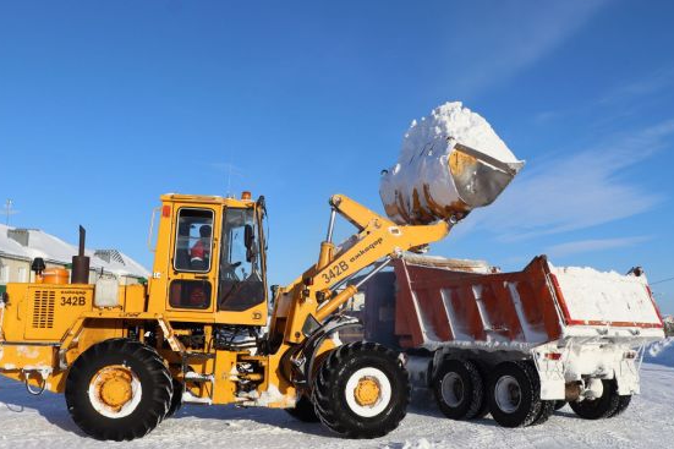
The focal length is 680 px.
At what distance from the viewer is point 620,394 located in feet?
30.2

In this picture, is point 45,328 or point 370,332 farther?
point 370,332

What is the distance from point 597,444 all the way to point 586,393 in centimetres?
153

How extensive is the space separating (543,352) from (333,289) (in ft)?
9.14

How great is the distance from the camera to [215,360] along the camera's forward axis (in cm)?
808

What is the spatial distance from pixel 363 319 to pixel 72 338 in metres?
4.98

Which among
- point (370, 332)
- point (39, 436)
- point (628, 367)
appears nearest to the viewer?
point (39, 436)

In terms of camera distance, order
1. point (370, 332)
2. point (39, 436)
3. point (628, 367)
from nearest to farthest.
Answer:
point (39, 436)
point (628, 367)
point (370, 332)

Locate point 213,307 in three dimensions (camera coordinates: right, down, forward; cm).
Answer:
(-145, 98, 812)

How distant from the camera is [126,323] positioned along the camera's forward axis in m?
8.51

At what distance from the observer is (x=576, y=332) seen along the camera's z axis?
8.31 m

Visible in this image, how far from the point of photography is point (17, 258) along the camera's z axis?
37780mm

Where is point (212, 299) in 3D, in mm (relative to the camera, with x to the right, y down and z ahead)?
(-1468, 883, 8127)

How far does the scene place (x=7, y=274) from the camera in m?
37.1

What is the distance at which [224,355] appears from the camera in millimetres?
8127

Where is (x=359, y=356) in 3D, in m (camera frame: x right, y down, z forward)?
(0.26, 1.54, 7.92)

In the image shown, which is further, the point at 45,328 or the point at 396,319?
the point at 396,319

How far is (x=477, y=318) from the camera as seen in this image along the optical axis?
939cm

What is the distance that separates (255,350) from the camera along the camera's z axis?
28.0ft

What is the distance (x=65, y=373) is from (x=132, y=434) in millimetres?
1289

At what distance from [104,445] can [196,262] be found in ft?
7.33

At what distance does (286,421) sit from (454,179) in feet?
13.1

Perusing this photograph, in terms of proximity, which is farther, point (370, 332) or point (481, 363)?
point (370, 332)
